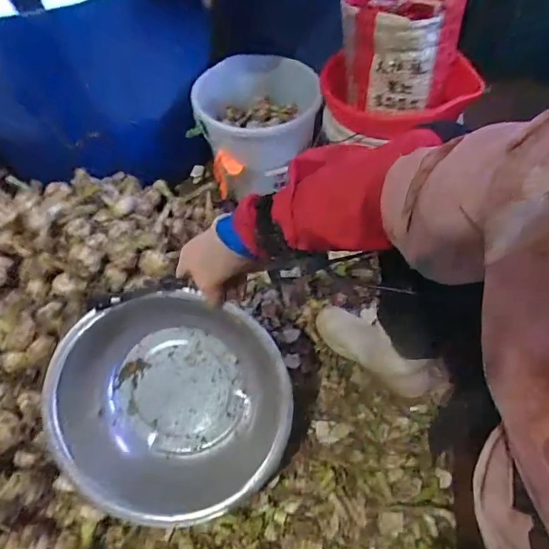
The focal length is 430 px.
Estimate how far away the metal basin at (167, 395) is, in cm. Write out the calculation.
Endpoints: (41, 409), (293, 409)
Physical size ~ 35.8 cm
Size in pixels = 293 - 41 = 252 px
Depth = focal length * physical size / size in pixels = 430 * 35.8 / 252 = 61.1 cm
